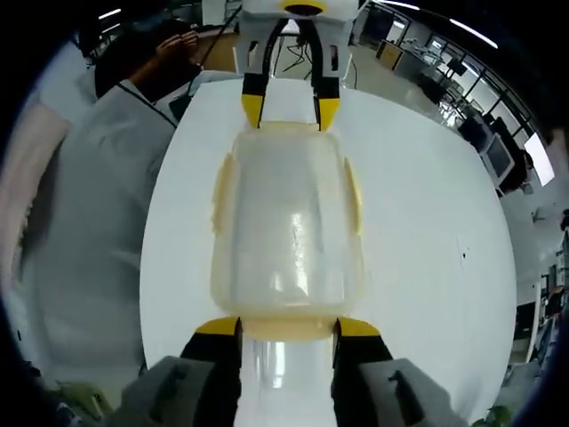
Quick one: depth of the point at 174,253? about 8.3 inches
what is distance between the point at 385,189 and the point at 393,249 about 4.2 inches
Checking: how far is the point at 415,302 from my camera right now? about 8.7 inches
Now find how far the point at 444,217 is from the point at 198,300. about 18.1 inches
